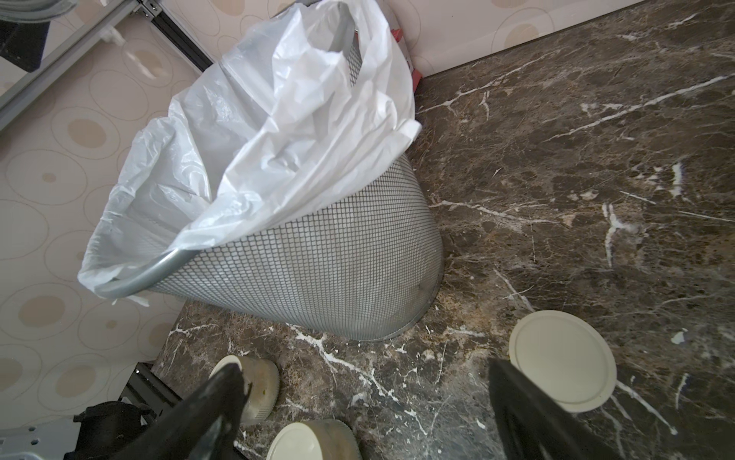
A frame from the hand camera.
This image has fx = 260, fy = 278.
[request] How far ahead along the tool axis is the loose lid at (564, 359) from the TCP?
A. 98 millimeters
B. 23 millimeters
C. 203 millimeters
D. 47 millimeters
[reply] A
[request] Tell me the sideways distance I'd have to cover to line up with the loose lid at (564, 359).
A. left by 178 millimeters
B. right by 178 millimeters
[reply] B
